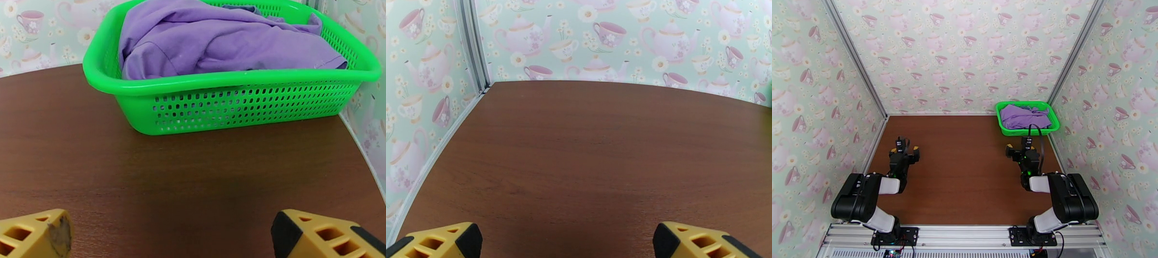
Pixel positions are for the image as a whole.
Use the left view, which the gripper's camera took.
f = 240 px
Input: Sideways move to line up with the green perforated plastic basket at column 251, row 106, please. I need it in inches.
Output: Right: 2.8in
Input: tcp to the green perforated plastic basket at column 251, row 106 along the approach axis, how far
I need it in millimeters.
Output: 151mm
